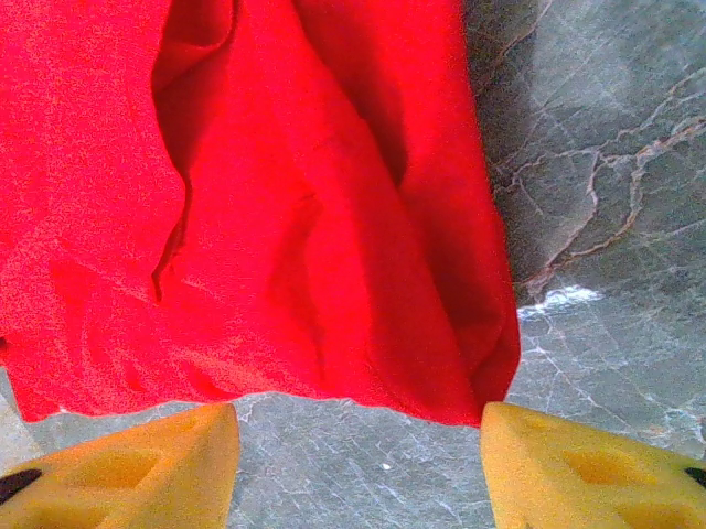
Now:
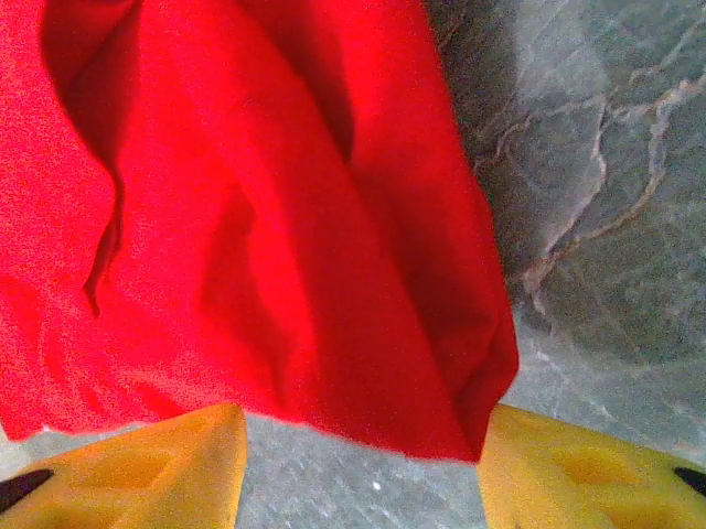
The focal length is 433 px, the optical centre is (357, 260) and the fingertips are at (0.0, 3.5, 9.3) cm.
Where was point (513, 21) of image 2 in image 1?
[531, 85]
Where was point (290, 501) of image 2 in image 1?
[301, 482]
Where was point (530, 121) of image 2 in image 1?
[539, 161]
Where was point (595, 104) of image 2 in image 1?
[590, 152]
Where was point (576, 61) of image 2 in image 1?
[577, 119]
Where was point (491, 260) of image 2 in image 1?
[503, 270]
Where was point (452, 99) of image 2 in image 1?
[479, 139]
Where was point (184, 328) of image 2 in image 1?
[245, 314]
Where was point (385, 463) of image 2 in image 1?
[396, 444]
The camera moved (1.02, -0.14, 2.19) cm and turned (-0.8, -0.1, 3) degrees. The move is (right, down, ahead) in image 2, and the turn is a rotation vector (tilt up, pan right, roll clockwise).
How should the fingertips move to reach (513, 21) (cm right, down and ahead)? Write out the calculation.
Same point in image 1: (531, 85)
Lens distortion: small
With the camera's turn undone = (531, 85) rotated by (0.8, 0.1, -3) degrees = (523, 69)
Shift in y = 69 − 21 = 48 px
Pixels from centre = 69 − 260 = -191 px
Depth = (focal length × move down − pixels from centre × move ahead) ÷ shift = (433 × (-0.14) − (-191) × 2.19) ÷ 48 = (-60.62 − (-418.29)) ÷ 48 = 357.67 ÷ 48 = 7.5 cm
Right of the camera = (x − centre x) × depth ÷ focal length = (513 − 357) × 7.5 ÷ 433 = 2.7 cm
Down from the camera = (y − centre y) × depth ÷ focal length = (21 − 260) × 7.5 ÷ 433 = -4.1 cm
Offset = (right, down, depth) − fingertips = (2.7, -4.1, 7.5) − (0.0, 3.5, 9.3) = (2.7, -7.6, -1.8) cm
Would closing now pinch that exact spot? no
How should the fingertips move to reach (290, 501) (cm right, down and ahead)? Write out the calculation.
Same point in image 1: (301, 482)
Lens distortion: small
With the camera's turn undone = (301, 482) rotated by (0.8, 0.1, -3) degrees = (314, 477)
Shift in x = 314 − 290 = 24 px
Pixels from centre = 314 − 357 = -43 px
Depth = (focal length × move right − pixels from centre × move ahead) ÷ shift = (433 × 1.02 − (-43) × 2.19) ÷ 24 = (441.66 − (-94.17)) ÷ 24 = 535.83 ÷ 24 = 22.3 cm
Right of the camera ≈ -3.5 cm
Down from the camera ≈ 12.6 cm
Offset = (right, down, depth) − fingertips = (-3.5, 12.6, 22.3) − (0.0, 3.5, 9.3) = (-3.5, 9.1, 13.0) cm
Would closing now pinch that exact spot? no
